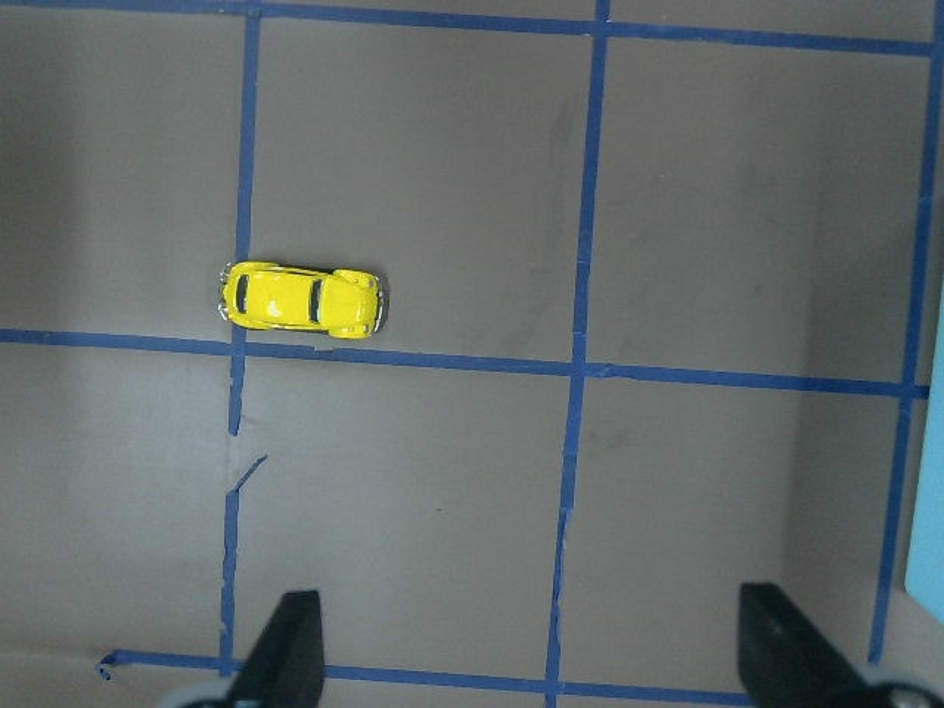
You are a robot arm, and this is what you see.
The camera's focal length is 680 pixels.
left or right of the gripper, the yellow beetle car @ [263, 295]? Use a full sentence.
Aligning the TCP with the yellow beetle car @ [263, 295] requires a shift to the left.
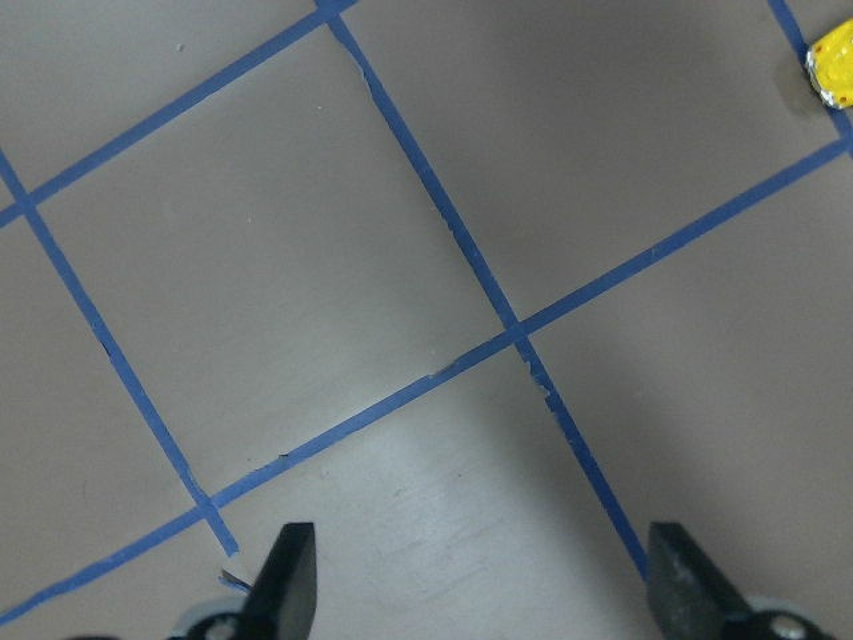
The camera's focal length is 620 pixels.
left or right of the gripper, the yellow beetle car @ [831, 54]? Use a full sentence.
Aligning the TCP with the yellow beetle car @ [831, 54] requires a shift to the right.
